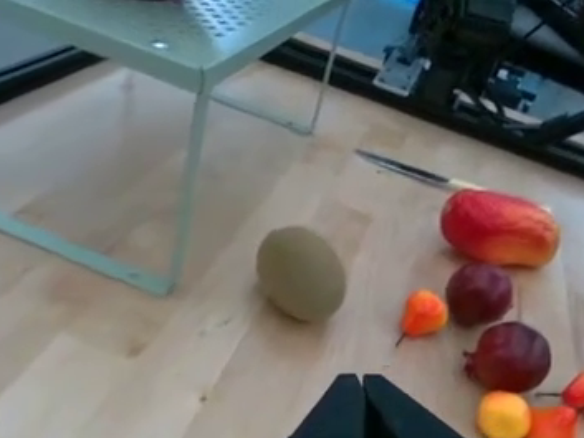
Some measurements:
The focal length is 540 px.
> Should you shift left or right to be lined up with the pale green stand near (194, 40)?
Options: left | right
left
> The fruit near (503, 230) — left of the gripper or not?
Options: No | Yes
No
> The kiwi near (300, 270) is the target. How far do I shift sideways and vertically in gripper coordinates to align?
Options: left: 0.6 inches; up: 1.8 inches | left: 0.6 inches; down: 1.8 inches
left: 0.6 inches; down: 1.8 inches
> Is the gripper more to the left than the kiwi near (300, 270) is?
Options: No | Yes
No
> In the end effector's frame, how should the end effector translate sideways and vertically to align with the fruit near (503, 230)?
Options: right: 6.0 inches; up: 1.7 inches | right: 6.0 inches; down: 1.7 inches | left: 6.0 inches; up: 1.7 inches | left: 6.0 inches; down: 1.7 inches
right: 6.0 inches; down: 1.7 inches
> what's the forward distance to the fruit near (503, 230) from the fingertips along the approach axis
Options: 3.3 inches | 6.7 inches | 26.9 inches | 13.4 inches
13.4 inches
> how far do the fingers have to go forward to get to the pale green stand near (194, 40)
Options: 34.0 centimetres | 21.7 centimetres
21.7 centimetres
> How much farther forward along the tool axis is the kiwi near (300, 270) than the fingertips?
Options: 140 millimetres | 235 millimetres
235 millimetres
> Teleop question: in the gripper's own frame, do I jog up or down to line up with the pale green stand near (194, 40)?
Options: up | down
up
